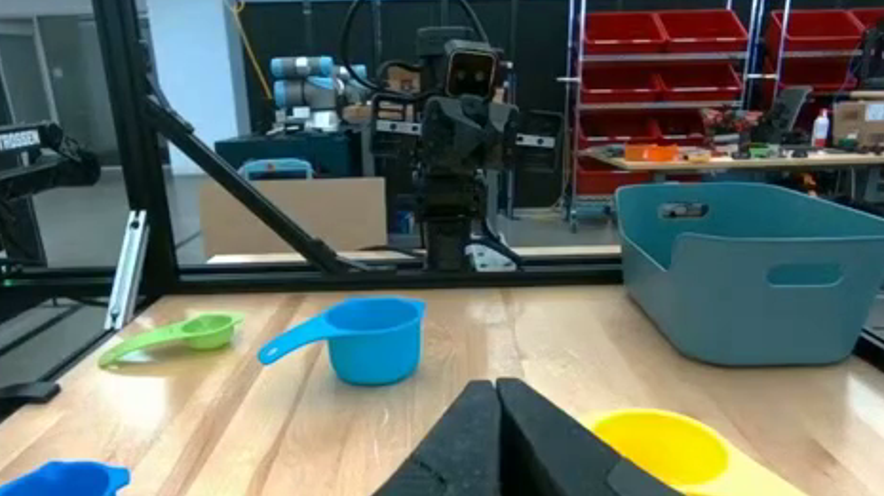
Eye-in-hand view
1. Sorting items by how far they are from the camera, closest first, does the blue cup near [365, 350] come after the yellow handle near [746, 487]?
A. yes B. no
A.
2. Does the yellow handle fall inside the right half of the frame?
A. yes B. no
A.
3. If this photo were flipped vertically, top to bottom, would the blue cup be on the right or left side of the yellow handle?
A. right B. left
B.
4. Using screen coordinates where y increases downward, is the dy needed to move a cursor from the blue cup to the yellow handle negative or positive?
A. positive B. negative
A.
